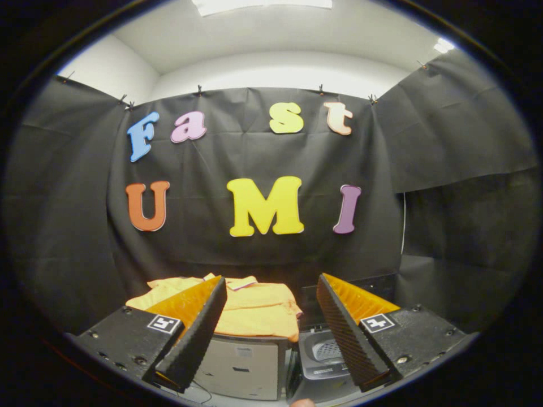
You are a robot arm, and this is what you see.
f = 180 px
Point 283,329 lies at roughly 26.9 cm from the camera.
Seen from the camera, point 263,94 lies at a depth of 83.4 cm.
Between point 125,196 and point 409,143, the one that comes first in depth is point 409,143.
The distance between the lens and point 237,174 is 82.8 cm.
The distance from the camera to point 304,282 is 85.1 cm.
